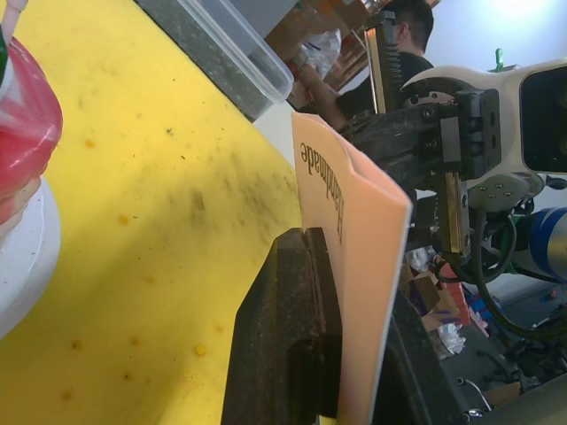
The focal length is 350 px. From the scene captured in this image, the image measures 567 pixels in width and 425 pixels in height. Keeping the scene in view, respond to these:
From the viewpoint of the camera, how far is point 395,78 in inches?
6.62

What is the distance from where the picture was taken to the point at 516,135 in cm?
15.0

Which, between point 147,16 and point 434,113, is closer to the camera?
point 434,113

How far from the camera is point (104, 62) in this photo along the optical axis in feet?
0.81

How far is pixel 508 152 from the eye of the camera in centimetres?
15.5

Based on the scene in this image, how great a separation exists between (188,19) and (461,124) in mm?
342

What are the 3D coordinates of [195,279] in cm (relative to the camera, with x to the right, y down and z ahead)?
(-5.0, 3.8, 20.0)

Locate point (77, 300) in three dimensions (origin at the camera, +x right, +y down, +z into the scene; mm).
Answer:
(-86, 37, 145)

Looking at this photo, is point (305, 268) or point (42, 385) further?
point (42, 385)

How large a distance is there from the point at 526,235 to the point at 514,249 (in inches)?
1.00

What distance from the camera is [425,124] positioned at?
0.14m

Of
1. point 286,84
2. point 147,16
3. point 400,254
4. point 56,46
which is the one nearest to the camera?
point 400,254

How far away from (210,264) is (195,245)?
1.5cm

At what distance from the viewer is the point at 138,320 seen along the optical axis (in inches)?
6.30

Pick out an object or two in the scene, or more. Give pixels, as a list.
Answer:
- person (407, 27)

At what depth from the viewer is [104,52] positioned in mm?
255

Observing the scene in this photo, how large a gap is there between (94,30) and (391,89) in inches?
9.09

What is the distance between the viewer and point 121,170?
204mm
